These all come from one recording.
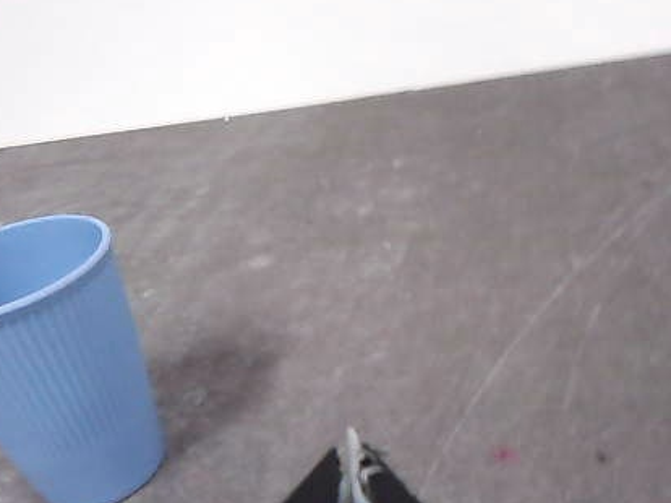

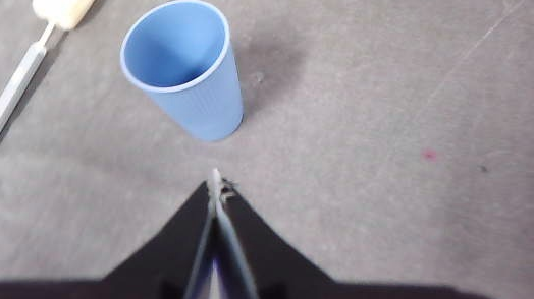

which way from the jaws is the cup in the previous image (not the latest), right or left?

left

